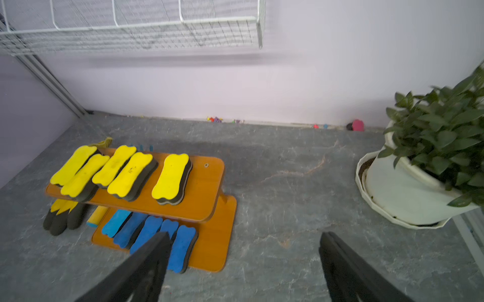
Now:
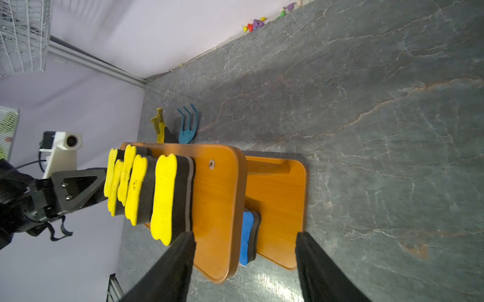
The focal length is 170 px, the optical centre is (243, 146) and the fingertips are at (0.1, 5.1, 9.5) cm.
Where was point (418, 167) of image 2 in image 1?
[286, 203]
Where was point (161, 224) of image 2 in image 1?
[166, 188]
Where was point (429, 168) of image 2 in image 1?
[289, 204]
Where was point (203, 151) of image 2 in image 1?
[200, 159]
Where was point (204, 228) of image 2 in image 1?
[194, 195]
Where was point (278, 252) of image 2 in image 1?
[207, 260]
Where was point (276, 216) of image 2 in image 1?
[211, 233]
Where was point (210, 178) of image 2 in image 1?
[203, 171]
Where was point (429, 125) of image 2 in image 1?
[289, 186]
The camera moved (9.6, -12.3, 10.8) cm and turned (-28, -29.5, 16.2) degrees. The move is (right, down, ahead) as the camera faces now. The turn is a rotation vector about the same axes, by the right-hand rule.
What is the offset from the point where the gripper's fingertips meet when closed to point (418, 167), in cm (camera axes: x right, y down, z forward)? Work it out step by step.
In image 1: (286, 203)
Lens distortion: small, but non-square pixels can throw off triangulation
Depth ≈ 16.7 cm
Right of the camera ≈ 17.3 cm
Down from the camera ≈ 1.9 cm
Offset = (right, down, depth) - fingertips = (17.3, 1.9, 16.7) - (0.1, 5.1, 9.5) = (17.2, -3.2, 7.2) cm
If I closed now, would that point be between the fingertips? no
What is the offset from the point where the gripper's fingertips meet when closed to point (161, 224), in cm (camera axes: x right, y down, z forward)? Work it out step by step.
In image 1: (166, 188)
Lens distortion: small
Without the rotation = (166, 188) rotated by (28, 29.5, -16.2) degrees = (261, 109)
Parallax in y = 109 - 224 = -115 px
Pixels from centre = 109 - 146 = -37 px
Depth = (focal length * move down - pixels from centre * move ahead) / parallax = (170 * (-12.3) - (-37) * 10.8) / (-115) = (-2091 - (-399.6)) / (-115) = -1691.4 / (-115) = 14.7 cm
Right of the camera ≈ -7.1 cm
Down from the camera ≈ 6.3 cm
Offset = (right, down, depth) - fingertips = (-7.1, 6.3, 14.7) - (0.1, 5.1, 9.5) = (-7.2, 1.2, 5.2) cm
If I closed now, would that point be between the fingertips? no
